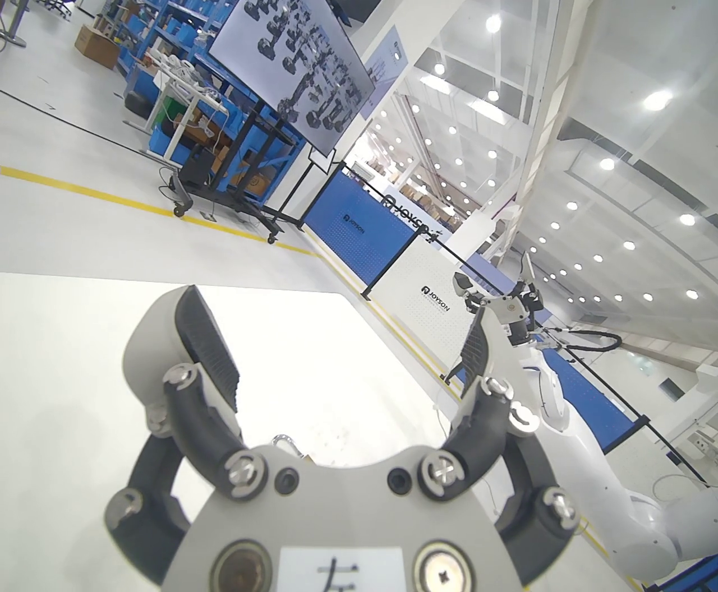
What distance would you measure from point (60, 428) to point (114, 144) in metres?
2.930

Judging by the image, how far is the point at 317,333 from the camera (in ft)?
1.983

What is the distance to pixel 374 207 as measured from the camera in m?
3.527

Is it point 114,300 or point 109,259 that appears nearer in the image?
point 114,300

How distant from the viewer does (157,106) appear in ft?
9.098

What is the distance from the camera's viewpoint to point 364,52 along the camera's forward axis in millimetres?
2704

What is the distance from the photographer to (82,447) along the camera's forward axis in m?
0.198

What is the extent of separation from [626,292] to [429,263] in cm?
525.0

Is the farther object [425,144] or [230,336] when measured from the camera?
[425,144]

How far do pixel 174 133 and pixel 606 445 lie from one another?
5.396 m

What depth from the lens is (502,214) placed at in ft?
19.920

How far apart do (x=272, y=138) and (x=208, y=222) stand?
35.84 inches

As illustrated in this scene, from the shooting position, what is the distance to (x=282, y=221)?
3745mm

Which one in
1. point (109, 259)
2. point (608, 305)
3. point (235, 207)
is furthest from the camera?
point (608, 305)

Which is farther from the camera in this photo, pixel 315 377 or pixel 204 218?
pixel 204 218

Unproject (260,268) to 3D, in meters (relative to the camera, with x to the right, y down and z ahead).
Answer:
(-0.737, -0.236, 2.240)

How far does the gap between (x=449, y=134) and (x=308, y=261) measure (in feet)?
18.832

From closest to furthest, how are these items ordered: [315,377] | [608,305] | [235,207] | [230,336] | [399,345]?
[230,336] < [315,377] < [235,207] < [399,345] < [608,305]

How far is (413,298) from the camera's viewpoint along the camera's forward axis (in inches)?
132.55

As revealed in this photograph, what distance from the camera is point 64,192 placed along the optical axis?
134.8 centimetres

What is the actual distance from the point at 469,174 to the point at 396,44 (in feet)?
14.913

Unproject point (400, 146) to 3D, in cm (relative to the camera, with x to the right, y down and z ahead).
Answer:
(136.6, -395.6, 698.1)

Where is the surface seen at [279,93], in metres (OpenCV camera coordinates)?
(-0.525, -1.530, 1.961)
